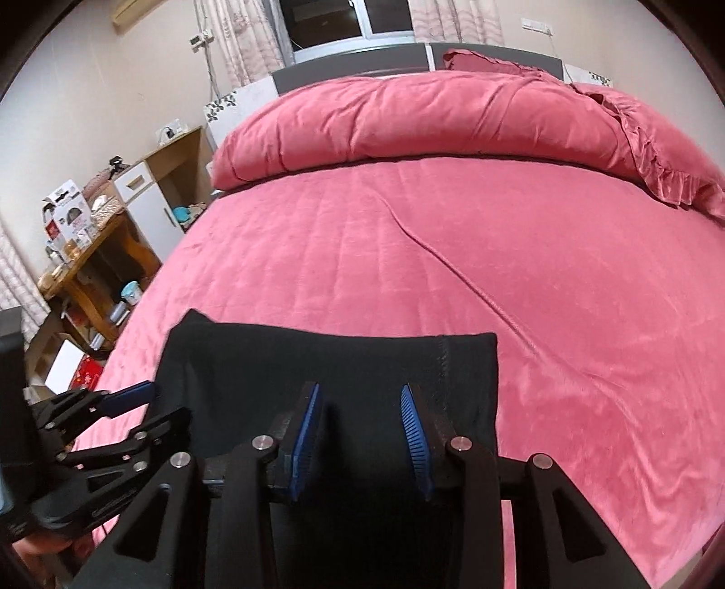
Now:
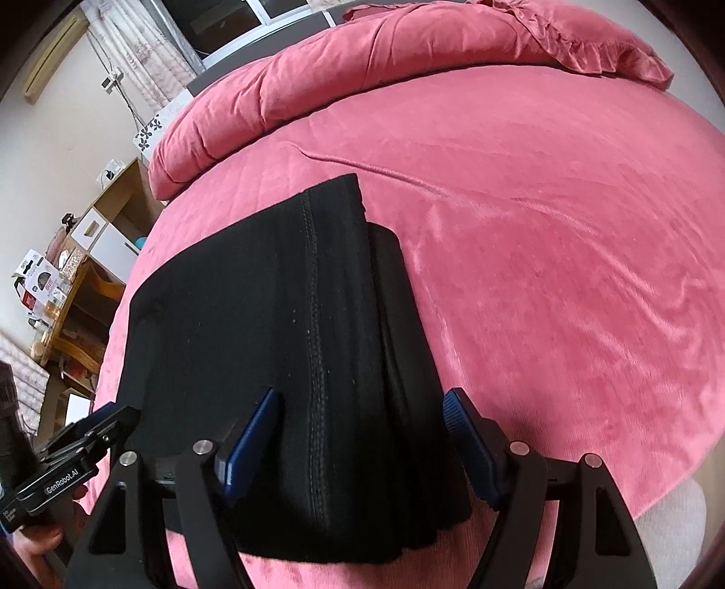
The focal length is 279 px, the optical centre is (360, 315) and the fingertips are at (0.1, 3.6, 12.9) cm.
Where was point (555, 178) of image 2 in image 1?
[626, 355]
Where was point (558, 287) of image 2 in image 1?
[595, 472]
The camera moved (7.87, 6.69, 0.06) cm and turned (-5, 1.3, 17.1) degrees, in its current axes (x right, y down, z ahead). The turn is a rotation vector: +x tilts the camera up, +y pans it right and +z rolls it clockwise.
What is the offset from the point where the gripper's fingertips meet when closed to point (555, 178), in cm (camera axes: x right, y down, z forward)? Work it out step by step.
Same point in image 1: (626, 355)
Lens distortion: too large to triangulate
Depth by eye ≈ 17.6 cm
Right of the camera ≈ 17.0 cm
Down from the camera ≈ -12.0 cm
Offset = (right, down, depth) - fingertips = (17.0, -12.0, 17.6) - (0.1, 3.6, 12.9) = (16.9, -15.6, 4.7) cm
Between the fingers? no
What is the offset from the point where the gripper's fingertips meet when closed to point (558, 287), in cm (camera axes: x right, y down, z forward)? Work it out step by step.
Same point in image 1: (595, 472)
Lens distortion: too large to triangulate
Depth by eye ≈ 13.8 cm
Right of the camera ≈ 12.1 cm
Down from the camera ≈ -1.7 cm
Offset = (right, down, depth) - fingertips = (12.1, -1.7, 13.8) - (0.1, 3.6, 12.9) = (12.0, -5.3, 0.9) cm
Between the fingers? no
